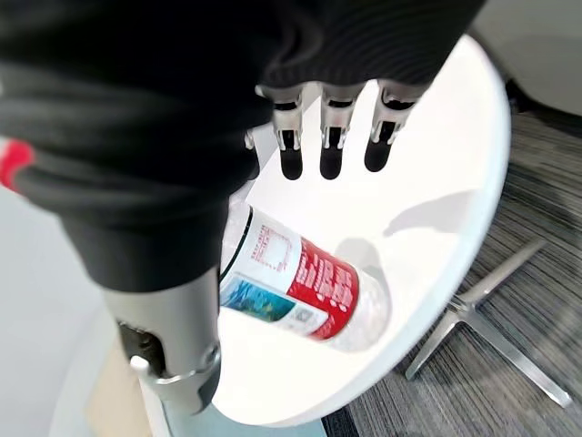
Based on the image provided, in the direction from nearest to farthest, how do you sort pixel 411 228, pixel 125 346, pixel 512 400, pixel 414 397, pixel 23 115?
pixel 23 115 < pixel 125 346 < pixel 411 228 < pixel 512 400 < pixel 414 397

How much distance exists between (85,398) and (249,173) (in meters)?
0.991

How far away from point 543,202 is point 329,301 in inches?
28.07

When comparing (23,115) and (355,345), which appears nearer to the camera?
(23,115)

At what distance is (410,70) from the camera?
61 mm

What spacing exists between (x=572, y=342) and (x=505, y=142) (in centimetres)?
52.6

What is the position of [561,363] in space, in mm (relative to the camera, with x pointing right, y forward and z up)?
(484, 482, -226)

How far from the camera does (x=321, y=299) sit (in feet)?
0.571

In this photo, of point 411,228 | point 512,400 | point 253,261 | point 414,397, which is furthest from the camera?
point 414,397

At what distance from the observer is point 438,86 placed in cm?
25.3

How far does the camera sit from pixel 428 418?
0.605 meters

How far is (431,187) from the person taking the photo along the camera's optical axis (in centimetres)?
21.1

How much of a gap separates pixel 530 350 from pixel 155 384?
0.697 meters

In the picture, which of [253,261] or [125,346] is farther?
[253,261]

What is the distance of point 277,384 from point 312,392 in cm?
4.3

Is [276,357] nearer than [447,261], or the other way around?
[447,261]

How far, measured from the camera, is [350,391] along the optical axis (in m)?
0.191

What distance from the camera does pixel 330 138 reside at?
17.8 cm

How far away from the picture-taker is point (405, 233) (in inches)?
8.25

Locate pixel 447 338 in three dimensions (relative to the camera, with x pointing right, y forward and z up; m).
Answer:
(0.377, 0.641, -0.238)

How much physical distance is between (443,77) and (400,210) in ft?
0.436

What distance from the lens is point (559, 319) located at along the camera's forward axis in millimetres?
513

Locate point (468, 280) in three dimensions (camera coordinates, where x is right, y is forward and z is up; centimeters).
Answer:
(44.6, 67.5, -11.5)
